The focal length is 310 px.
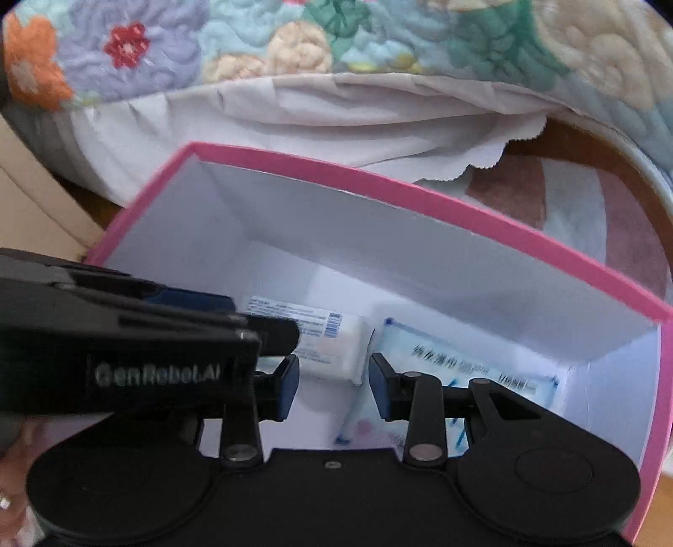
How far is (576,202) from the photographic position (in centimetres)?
15.4

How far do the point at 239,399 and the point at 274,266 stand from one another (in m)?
0.17

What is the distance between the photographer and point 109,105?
0.635 feet

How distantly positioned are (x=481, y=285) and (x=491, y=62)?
11.3 cm

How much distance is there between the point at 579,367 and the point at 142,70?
0.39 meters

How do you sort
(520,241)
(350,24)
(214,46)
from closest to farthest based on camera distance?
(520,241), (350,24), (214,46)

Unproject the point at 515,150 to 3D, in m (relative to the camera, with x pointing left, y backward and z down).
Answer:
(-0.130, -0.179, -0.100)

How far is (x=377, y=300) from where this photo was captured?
209 millimetres

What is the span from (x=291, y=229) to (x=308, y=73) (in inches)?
4.22

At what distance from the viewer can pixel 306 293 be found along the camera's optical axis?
0.22 metres

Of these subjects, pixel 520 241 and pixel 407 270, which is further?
pixel 407 270

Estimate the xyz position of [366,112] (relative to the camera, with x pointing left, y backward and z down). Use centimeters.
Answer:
(-2.3, -18.9, -12.2)

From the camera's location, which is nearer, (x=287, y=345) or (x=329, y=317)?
(x=287, y=345)

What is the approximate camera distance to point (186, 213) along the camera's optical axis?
179 millimetres

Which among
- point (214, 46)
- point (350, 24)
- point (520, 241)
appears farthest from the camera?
point (214, 46)

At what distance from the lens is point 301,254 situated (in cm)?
23.0

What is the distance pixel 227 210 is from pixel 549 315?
0.21 m

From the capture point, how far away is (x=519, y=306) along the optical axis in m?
0.14

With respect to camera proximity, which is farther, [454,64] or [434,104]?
[434,104]

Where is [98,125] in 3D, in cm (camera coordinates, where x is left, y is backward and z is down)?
(22.9, -20.9, -16.1)

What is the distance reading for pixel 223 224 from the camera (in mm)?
215

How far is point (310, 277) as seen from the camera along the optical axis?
0.23 metres

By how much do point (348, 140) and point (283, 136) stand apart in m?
0.05
